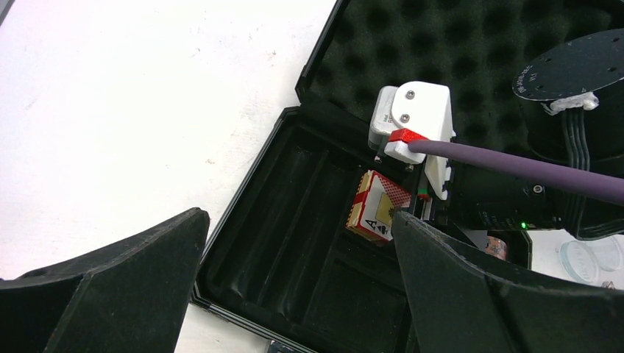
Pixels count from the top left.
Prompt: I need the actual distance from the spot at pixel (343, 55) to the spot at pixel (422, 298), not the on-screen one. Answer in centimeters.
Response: 28 centimeters

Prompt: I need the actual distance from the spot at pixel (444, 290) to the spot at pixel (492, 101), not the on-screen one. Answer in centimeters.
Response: 31 centimeters

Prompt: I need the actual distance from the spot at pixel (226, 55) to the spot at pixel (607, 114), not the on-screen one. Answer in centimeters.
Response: 38 centimeters

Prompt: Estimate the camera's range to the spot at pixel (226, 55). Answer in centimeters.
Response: 40 centimeters

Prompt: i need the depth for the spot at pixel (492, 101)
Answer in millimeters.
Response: 338 millimeters

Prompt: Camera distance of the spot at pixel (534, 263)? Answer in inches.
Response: 16 inches

